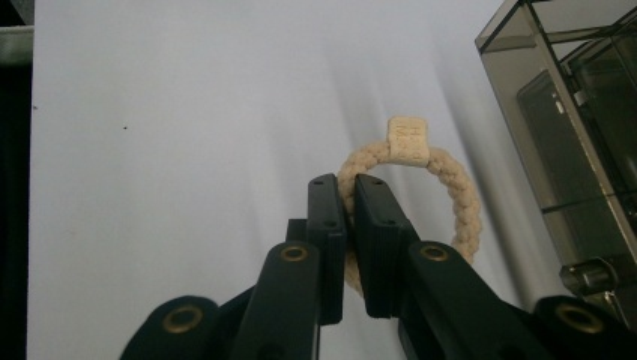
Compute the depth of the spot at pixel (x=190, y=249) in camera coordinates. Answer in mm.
164mm
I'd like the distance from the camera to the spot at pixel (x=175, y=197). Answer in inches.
6.7in
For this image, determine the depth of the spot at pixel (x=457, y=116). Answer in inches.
8.3in
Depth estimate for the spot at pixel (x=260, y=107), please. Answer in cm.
19.3cm
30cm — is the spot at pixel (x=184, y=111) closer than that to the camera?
Yes
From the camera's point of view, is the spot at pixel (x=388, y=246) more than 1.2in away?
Yes
